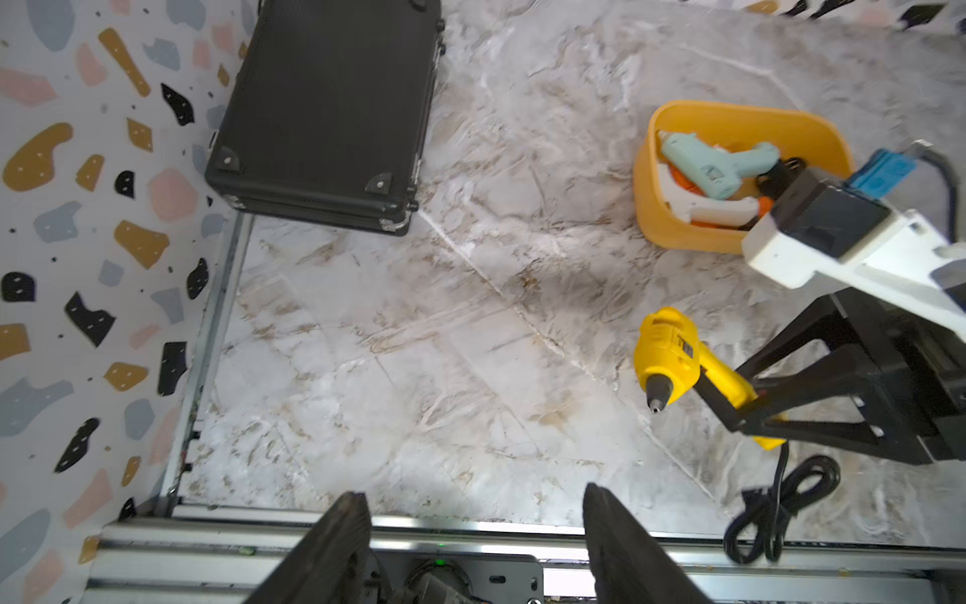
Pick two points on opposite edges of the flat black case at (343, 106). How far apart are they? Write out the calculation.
Physical size ≈ 20.5 cm
Endpoints: (233, 88), (428, 121)
Apparent size = √((428 − 233)² + (121 − 88)²) = 198 px
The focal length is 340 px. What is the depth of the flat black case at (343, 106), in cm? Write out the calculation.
Distance = focal length × physical size / apparent size = 340 × 20.5 / 198 = 35.2 cm
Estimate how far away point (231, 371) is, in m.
0.36
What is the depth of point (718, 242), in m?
0.37
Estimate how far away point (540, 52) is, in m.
0.48
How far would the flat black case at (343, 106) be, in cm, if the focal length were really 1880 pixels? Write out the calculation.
Distance = focal length × physical size / apparent size = 1880 × 20.5 / 198 = 194.6 cm
